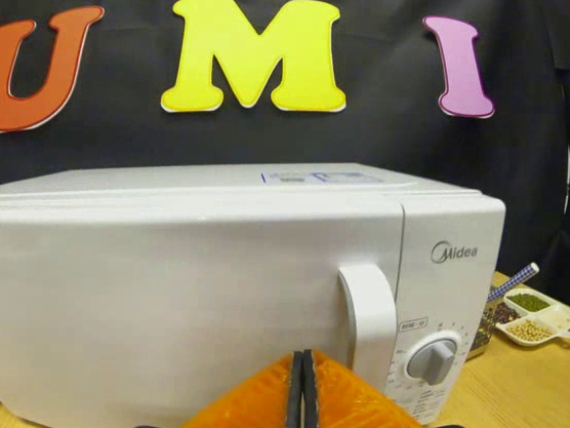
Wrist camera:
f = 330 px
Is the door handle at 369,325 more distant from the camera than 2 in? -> Yes.
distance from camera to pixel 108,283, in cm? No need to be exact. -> 13 cm.
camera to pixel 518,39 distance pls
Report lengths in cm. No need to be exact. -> 59 cm.
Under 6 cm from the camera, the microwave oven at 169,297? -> No.
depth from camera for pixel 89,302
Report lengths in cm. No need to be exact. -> 13 cm.
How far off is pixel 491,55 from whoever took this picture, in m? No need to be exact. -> 0.58 m.
